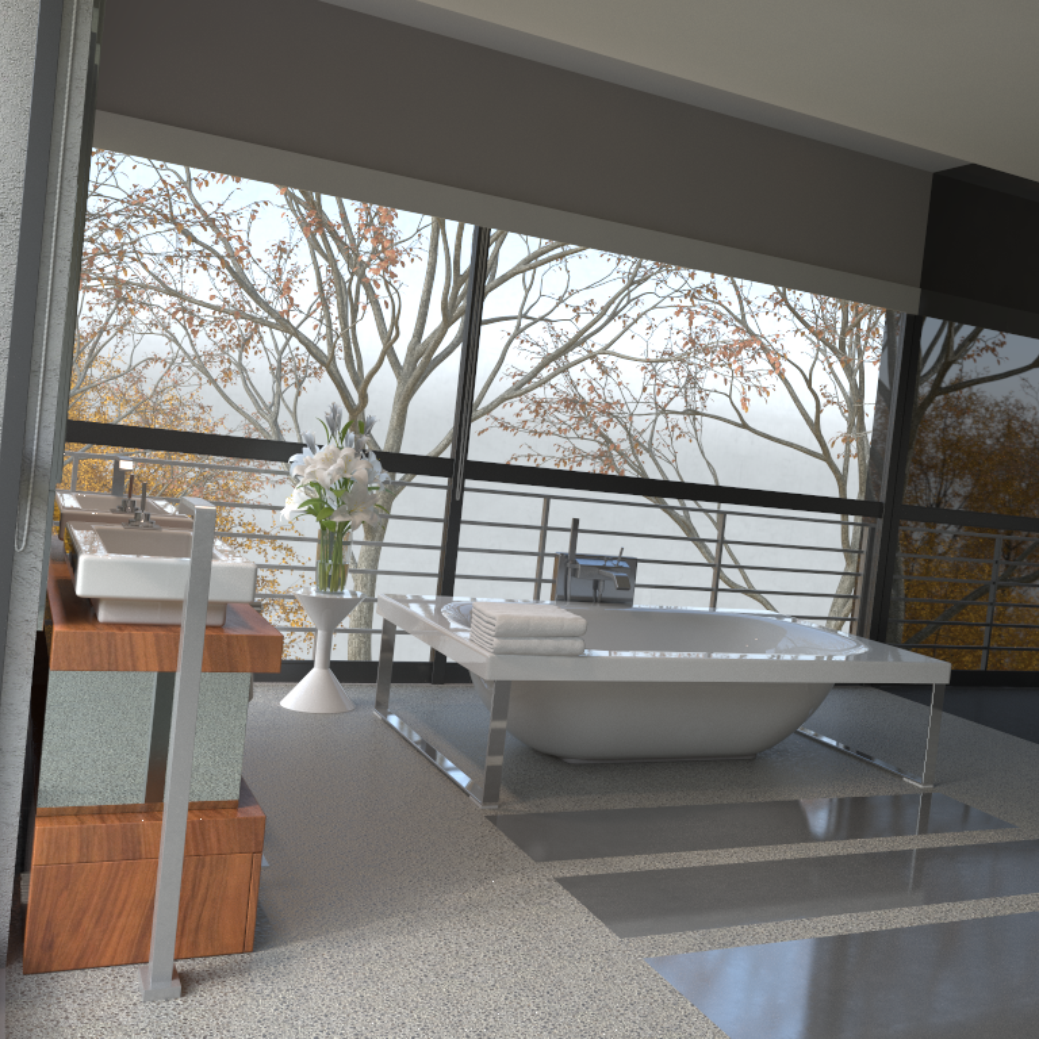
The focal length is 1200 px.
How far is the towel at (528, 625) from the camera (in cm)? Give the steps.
Edge pixels: (469, 627), (585, 631)
Actual size ≈ 38.8 cm
Size in the image = √((585 − 469)² + (631 − 627)²) = 116 px
Distance from the camera = focal length × actual size ÷ size in the image = 1200 × 38.8 ÷ 116 = 401.4 cm
